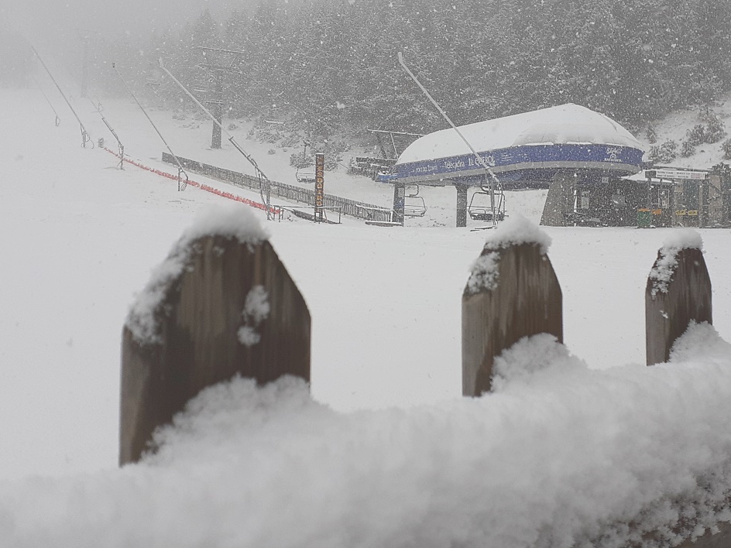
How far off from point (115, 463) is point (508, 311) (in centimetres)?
280

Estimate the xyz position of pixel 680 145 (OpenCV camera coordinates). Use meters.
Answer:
(17.33, -7.04, 33.48)

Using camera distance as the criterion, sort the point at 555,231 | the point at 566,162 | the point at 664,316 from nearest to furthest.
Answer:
1. the point at 664,316
2. the point at 555,231
3. the point at 566,162

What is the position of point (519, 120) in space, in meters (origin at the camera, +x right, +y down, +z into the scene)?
(4.74, -4.76, 19.25)

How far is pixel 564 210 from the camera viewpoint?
17.7 meters

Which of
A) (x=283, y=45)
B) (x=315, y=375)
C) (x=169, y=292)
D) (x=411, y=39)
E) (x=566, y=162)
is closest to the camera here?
(x=169, y=292)

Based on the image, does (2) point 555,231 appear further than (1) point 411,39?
No

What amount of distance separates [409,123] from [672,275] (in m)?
40.4

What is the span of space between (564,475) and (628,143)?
18.3 m

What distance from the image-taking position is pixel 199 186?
2398 cm

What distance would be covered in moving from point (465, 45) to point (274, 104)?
17.1 meters

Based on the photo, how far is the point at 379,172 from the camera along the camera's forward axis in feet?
89.9

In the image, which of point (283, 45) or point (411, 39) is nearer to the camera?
point (411, 39)

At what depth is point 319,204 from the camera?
2072 centimetres

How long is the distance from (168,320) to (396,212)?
23299 millimetres

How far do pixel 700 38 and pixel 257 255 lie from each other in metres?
45.3

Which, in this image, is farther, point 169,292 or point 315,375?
point 315,375

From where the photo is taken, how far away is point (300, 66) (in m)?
46.5

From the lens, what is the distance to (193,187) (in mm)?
24065

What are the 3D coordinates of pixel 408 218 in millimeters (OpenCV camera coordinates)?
(1832, -2364, 27113)

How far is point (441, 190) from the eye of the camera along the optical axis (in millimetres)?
34617

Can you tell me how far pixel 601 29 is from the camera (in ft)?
101

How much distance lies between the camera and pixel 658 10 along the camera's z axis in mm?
32715
